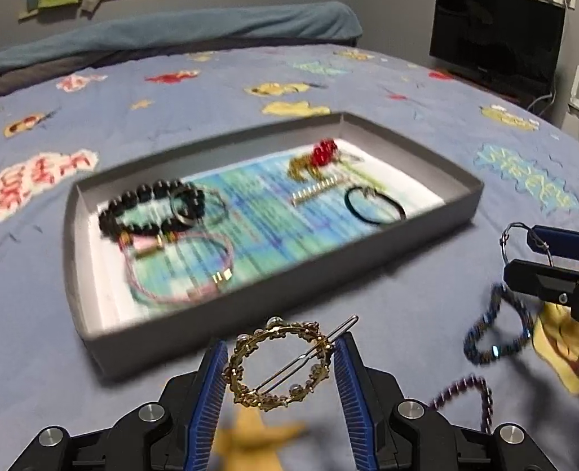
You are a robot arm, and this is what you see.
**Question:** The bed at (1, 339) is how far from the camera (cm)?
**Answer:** 15.9

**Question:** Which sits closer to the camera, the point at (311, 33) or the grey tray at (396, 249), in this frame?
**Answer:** grey tray at (396, 249)

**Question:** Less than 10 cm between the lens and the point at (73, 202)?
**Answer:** No

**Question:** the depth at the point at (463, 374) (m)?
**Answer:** 0.162

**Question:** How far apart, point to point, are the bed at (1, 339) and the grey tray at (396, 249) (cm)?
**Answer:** 26.8

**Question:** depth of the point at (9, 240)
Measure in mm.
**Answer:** 235

